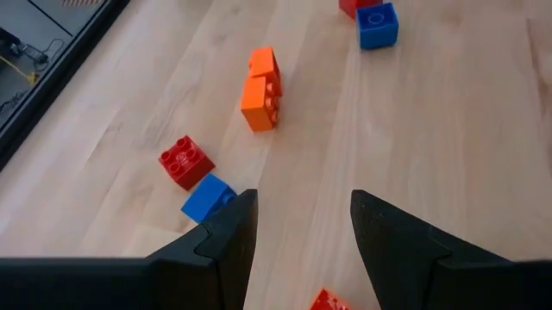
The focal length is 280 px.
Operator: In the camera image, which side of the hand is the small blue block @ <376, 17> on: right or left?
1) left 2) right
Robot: 2
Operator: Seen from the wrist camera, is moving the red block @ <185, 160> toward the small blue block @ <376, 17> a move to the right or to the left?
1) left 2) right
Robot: 2
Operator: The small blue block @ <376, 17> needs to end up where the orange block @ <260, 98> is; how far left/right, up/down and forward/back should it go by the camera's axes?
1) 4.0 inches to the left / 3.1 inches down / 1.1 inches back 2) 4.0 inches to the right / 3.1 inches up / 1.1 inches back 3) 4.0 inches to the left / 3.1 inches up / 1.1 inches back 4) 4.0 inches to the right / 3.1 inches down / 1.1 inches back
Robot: 1
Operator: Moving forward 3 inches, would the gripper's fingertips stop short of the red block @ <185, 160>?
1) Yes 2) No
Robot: 1
